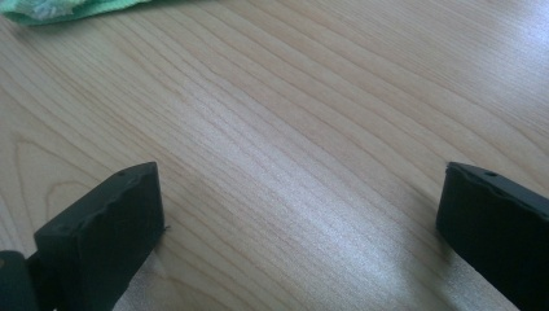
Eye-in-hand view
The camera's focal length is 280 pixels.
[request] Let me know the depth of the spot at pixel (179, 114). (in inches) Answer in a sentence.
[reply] In camera coordinates, the spot at pixel (179, 114) has a depth of 4.6 in.
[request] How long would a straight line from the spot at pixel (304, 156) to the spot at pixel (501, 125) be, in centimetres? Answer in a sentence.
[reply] The spot at pixel (304, 156) and the spot at pixel (501, 125) sit about 8.2 cm from each other.
